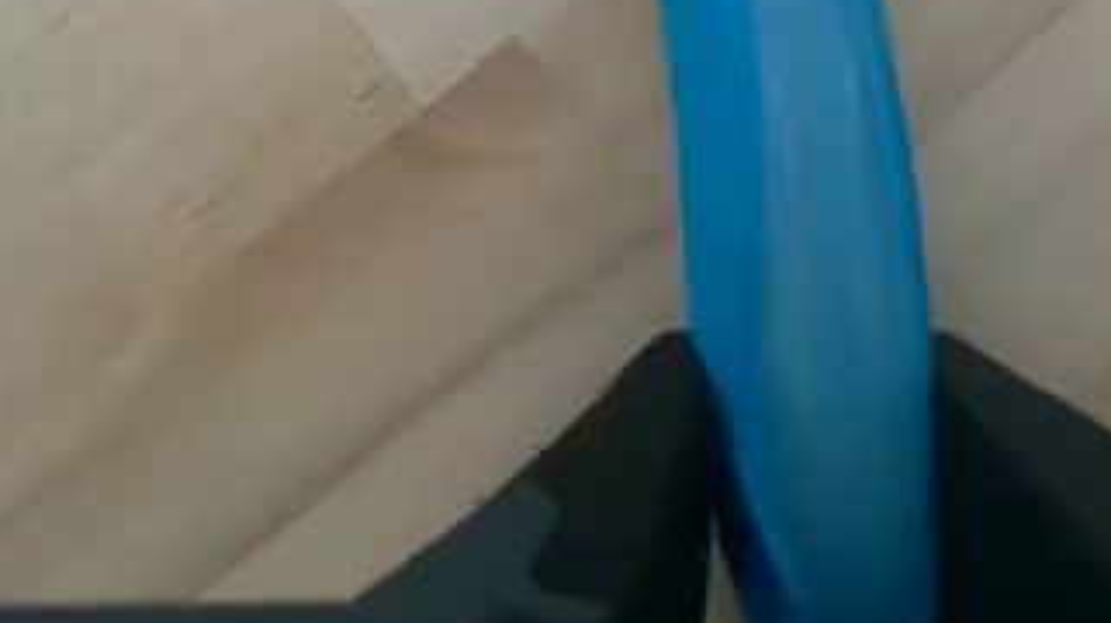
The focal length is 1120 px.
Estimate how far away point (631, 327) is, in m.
0.109
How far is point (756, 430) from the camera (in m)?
0.091
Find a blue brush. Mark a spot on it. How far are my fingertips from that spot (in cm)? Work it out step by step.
Where the fingertips would meet: pixel (819, 393), depth ≈ 11.0 cm
Blue brush: pixel (801, 216), depth ≈ 9.2 cm
Forward = object depth − fingertip depth = 9.2 − 11.0 = -1.8 cm
Right of the fingertips ≈ -0.3 cm
Down from the fingertips ≈ -1.7 cm
Straight-line distance = √(forward² + right² + down²) = √((-1.8)² + (-0.3)² + (-1.7)²) = 2.5 cm
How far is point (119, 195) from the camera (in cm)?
11.2
